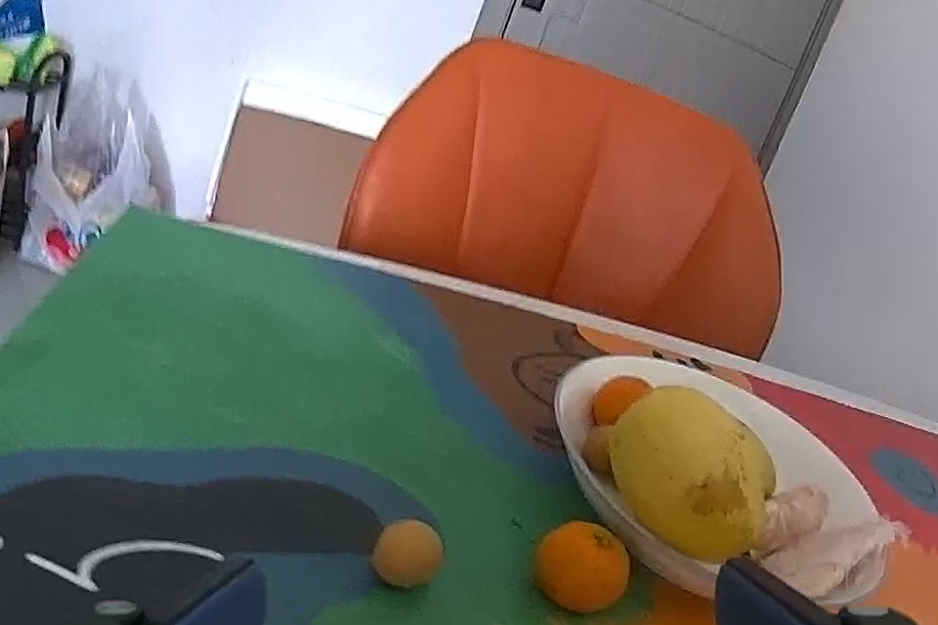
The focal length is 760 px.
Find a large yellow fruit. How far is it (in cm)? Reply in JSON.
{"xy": [682, 459], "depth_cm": 30.0}
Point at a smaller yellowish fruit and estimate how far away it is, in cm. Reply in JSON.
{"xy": [409, 555], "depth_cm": 28.7}
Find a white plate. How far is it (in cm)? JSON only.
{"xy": [801, 454], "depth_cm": 44.6}
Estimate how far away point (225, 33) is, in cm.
166.1
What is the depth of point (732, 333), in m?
0.796
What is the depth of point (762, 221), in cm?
79.9
